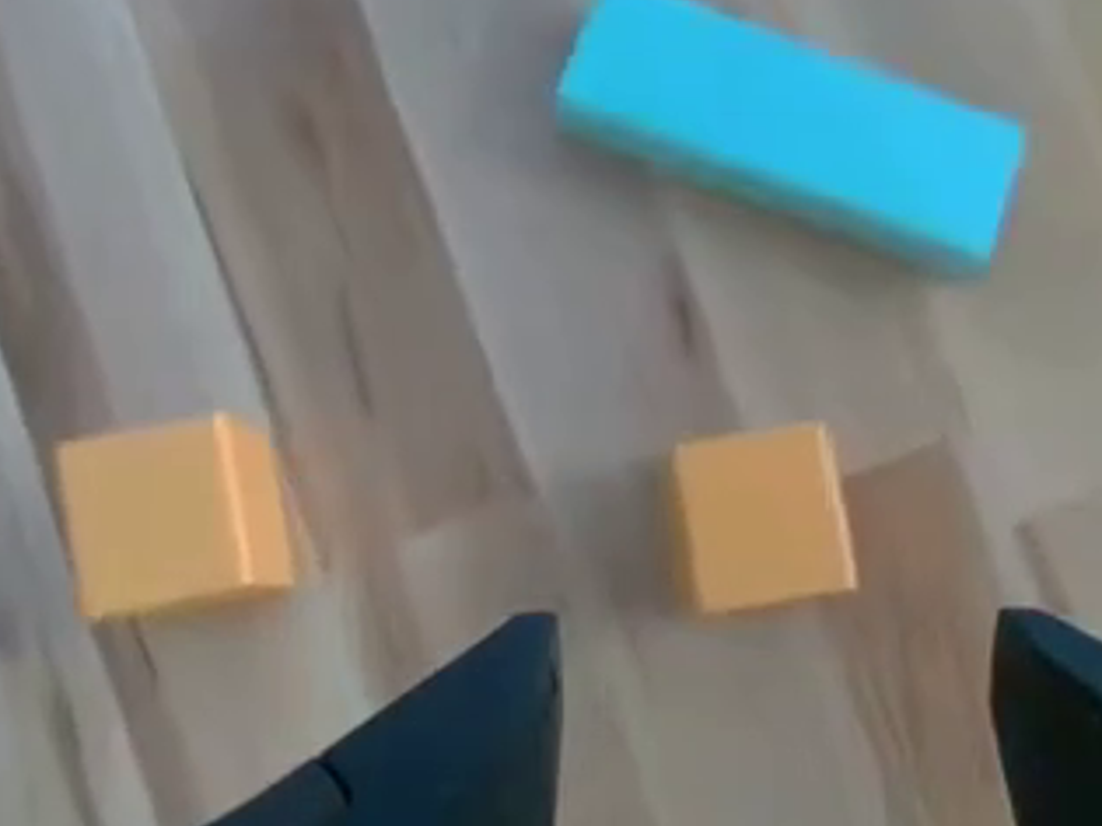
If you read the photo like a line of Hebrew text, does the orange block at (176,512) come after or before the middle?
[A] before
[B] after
[B] after

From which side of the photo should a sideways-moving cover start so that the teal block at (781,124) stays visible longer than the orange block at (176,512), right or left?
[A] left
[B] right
[A] left

